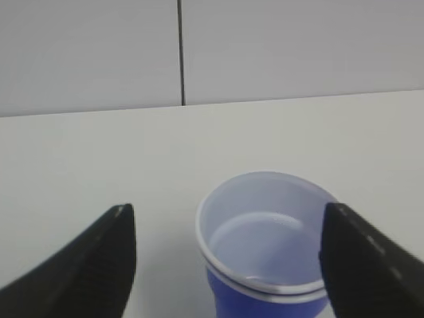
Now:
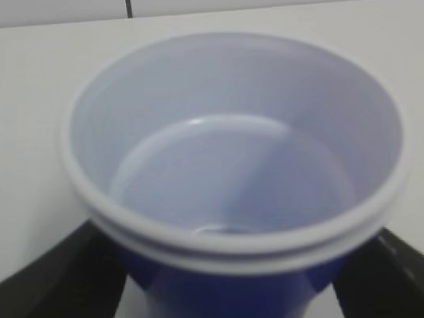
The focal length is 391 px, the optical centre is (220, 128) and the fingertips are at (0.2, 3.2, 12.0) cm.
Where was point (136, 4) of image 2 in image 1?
[189, 95]
